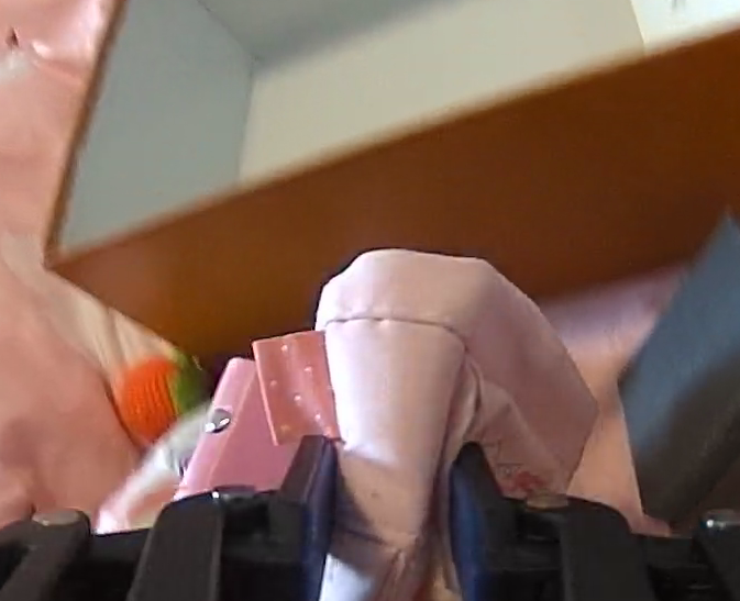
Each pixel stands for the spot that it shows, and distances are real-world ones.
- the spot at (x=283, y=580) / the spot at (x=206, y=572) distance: 1.5 centimeters.
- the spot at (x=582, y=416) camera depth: 15.6 centimeters.
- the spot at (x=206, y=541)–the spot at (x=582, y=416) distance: 9.2 centimeters.
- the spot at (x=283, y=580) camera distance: 9.1 centimeters.
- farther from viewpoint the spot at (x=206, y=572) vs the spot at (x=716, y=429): The spot at (x=716, y=429).
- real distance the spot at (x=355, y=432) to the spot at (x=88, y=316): 35.7 centimeters.
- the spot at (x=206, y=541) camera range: 8.6 centimeters.
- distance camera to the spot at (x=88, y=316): 44.9 centimeters.
